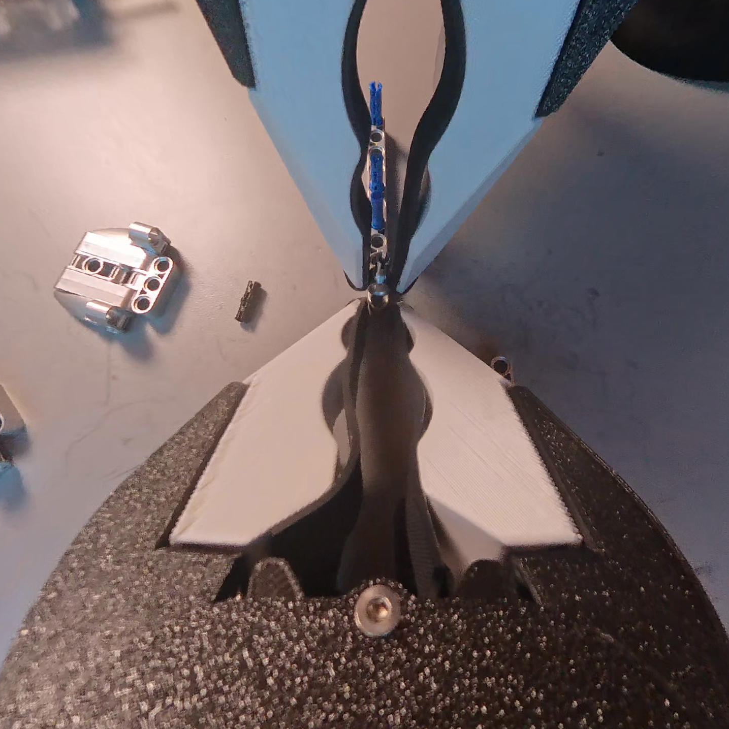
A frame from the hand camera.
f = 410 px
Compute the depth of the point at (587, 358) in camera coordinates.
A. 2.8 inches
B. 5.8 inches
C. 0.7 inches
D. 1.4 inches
B.

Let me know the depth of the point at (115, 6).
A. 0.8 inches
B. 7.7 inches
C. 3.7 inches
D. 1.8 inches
B.

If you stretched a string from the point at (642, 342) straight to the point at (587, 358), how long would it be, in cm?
2.3 centimetres.

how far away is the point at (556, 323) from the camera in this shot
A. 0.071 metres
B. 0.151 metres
B.

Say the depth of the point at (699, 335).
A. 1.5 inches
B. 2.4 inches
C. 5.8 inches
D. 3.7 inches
C.

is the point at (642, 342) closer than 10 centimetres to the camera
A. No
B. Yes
A.

